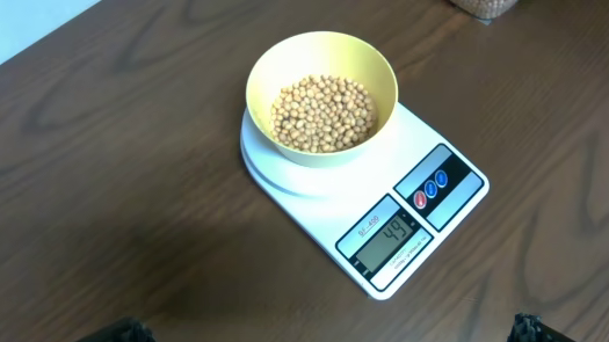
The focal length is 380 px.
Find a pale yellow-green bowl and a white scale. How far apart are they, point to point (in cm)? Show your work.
Pale yellow-green bowl: at (318, 52), depth ≈ 32.6 cm
White scale: at (379, 206), depth ≈ 32.3 cm
Offset in the image plane ≈ 14.4 cm
Depth offset = 32.6 − 32.3 = 0.3 cm
Total distance = √(offset in the image plane² + depth offset²) = √(14.4² + 0.3²) = 14.4 cm
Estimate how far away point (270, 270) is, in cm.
32.4
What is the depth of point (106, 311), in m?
0.312
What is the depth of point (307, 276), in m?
0.322
